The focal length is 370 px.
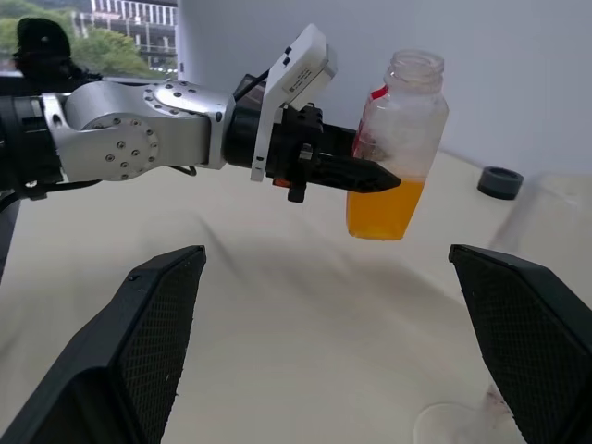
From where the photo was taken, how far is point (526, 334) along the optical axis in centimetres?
7.1

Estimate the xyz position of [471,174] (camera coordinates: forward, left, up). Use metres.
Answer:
(0.686, -0.343, 0.092)

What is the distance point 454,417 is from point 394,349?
0.205 ft

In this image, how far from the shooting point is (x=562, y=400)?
0.205ft

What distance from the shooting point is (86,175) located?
0.253 metres

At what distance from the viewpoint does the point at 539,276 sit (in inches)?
2.91

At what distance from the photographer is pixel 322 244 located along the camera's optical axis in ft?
1.343

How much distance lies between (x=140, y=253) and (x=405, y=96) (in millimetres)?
280

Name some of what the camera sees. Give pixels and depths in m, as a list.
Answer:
- tabletop [277,305]: 0.315 m

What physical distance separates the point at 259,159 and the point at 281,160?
1.7 centimetres

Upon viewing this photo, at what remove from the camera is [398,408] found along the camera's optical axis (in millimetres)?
240

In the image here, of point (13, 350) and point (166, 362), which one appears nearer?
point (166, 362)

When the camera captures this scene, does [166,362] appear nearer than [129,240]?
Yes

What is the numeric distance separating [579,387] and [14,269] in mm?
395

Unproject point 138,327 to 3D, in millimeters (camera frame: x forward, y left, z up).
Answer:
(63, 27, -18)

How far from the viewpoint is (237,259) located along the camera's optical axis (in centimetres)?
36.8

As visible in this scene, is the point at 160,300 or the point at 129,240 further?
the point at 129,240

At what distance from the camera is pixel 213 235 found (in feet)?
1.330
